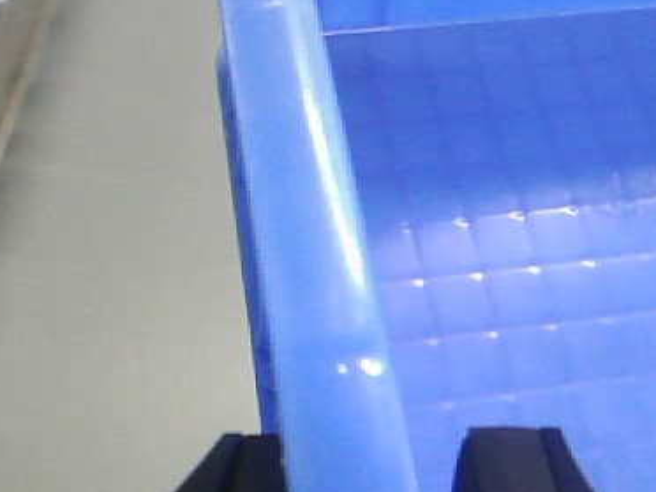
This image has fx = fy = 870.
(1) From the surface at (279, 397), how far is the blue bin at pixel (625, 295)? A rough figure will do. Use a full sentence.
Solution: The straight-line distance between the surface at (279, 397) and the blue bin at pixel (625, 295) is 21 cm.
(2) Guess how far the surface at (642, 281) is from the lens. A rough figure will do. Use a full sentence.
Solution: From where the picture was taken, the surface at (642, 281) is about 30 cm away.
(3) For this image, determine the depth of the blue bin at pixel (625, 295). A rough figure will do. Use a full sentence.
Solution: The blue bin at pixel (625, 295) has a depth from the camera of 30 cm.
